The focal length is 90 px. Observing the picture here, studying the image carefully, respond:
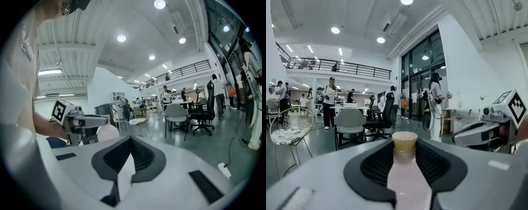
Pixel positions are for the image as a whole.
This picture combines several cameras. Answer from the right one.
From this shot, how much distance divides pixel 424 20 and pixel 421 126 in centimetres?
495.8

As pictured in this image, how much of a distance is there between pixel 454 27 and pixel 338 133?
178.36 inches

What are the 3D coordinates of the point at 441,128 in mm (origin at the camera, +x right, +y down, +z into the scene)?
(1301, 699, 2284)

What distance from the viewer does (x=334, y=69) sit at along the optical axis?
4.577 metres

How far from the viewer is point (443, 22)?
237.3 centimetres

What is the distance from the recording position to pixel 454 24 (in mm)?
1998

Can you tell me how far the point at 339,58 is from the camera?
210.96 inches

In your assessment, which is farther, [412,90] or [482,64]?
[412,90]

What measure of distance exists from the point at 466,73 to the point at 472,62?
379 mm

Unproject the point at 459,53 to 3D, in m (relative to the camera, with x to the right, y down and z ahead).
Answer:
(2.044, -1.696, 2.099)

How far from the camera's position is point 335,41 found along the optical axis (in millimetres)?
4125

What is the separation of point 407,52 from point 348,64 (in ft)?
13.463

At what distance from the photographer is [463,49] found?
6.330ft

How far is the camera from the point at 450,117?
2289 millimetres

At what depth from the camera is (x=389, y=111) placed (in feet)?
6.074

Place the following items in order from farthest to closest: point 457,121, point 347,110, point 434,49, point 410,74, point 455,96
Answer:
point 410,74
point 434,49
point 455,96
point 457,121
point 347,110

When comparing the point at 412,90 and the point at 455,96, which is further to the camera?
the point at 412,90
